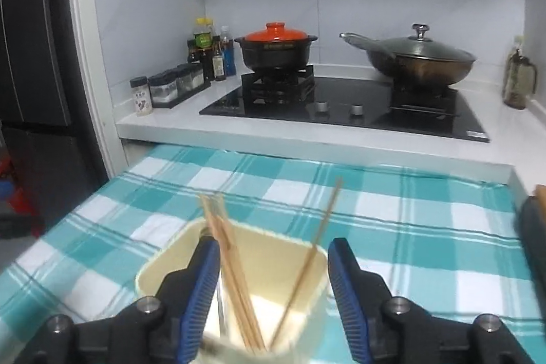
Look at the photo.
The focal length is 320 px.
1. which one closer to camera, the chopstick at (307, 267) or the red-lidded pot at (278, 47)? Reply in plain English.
The chopstick is nearer.
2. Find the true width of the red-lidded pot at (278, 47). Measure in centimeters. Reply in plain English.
Probably around 19.8 cm.
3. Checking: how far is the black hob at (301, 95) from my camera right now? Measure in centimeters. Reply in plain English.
Depth: 88.5 cm.
